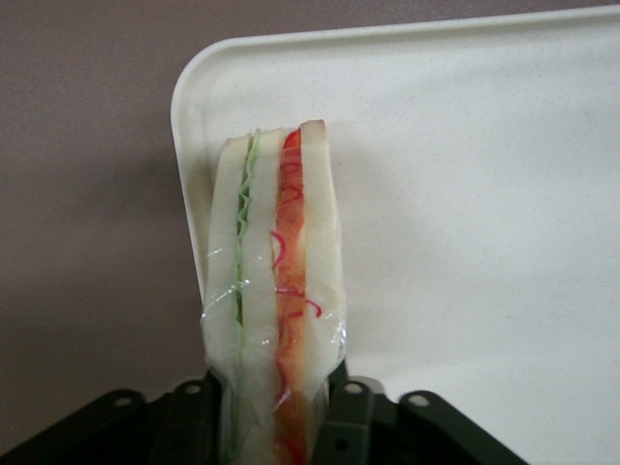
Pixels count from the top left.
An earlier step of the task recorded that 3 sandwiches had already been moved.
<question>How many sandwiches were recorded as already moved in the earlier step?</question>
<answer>The earlier step recorded that 3 sandwiches had already been moved.</answer>
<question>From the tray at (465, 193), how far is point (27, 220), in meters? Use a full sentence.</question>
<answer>A straight line from the tray at (465, 193) to point (27, 220) would be 0.232 metres long.</answer>
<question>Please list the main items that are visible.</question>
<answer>Wrapped sandwich, white tray, black gripper fingers, brownish surface</answer>
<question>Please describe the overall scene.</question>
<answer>Two black gripper fingers are positioned on either side of a sandwich in clear wrapping, which has white bread with green and reddish-orange fillings. A white tray with a rounded corner lies beneath it, on a plain brownish surface.</answer>
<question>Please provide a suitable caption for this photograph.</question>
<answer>A black gripper holds a wrapped sandwich over a white tray.</answer>
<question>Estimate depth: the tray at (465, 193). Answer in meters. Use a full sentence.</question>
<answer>Looking through the camera, the tray at (465, 193) is about 0.185 metres away.</answer>
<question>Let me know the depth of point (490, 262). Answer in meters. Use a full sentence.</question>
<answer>The camera is separated from point (490, 262) by 0.195 metres.</answer>
